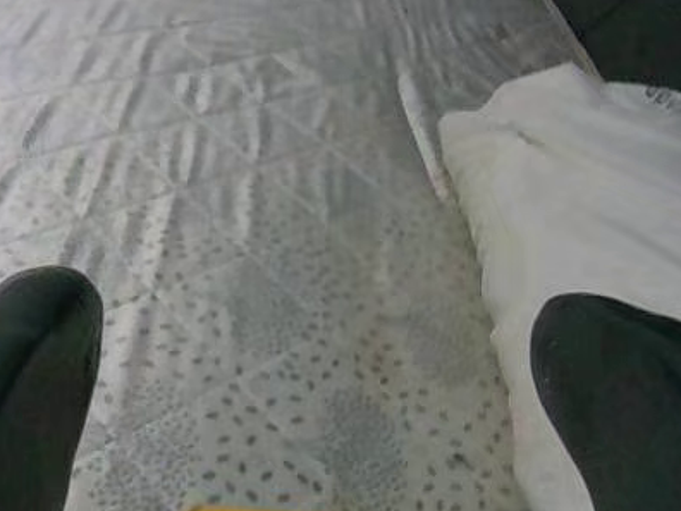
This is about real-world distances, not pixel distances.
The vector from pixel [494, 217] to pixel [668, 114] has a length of 7.8 in.
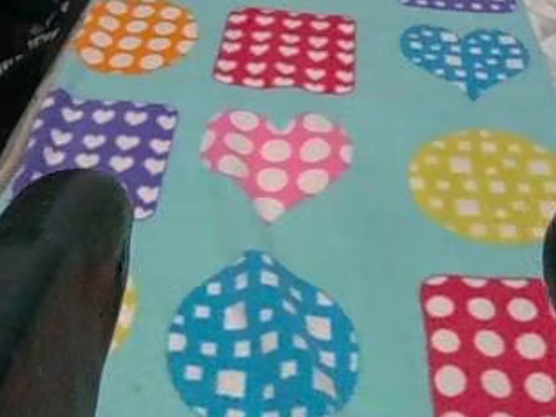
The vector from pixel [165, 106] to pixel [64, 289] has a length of 22.9 in.
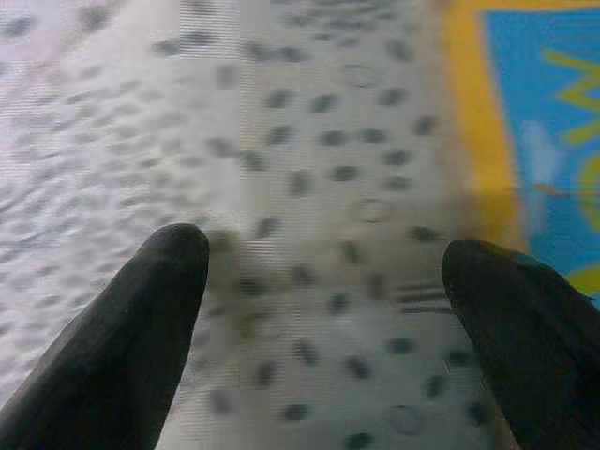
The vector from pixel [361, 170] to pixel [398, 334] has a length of 1.9 in.
